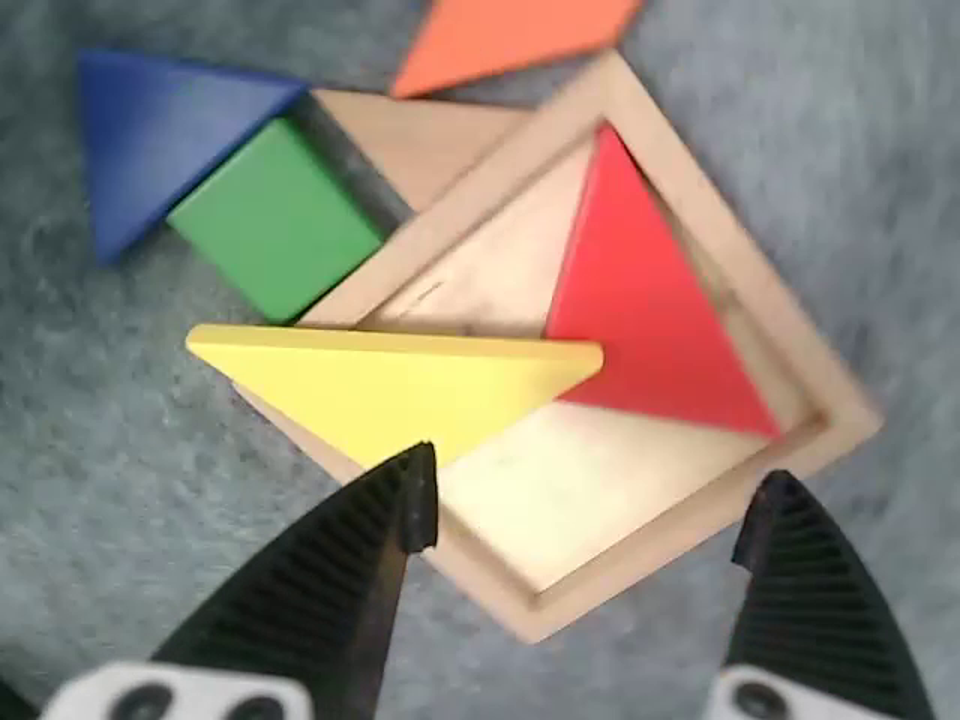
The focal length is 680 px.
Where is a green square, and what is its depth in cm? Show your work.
Position in the image: (278, 218)
Opposite edges: (224, 165), (332, 286)
Apparent size = √((332 - 224)² + (286 - 165)²) = 162 px
Real size ≈ 3.7 cm
Depth = focal length · real size / apparent size = 680 · 3.7 / 162 = 15.5 cm
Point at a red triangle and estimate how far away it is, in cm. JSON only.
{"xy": [645, 300], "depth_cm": 17.6}
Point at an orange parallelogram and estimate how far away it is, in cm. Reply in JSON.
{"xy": [504, 39], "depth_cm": 15.1}
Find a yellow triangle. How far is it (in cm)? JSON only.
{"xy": [396, 381], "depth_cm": 17.4}
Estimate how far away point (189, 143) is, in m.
0.159
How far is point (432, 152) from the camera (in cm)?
16.4
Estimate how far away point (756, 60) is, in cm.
16.1
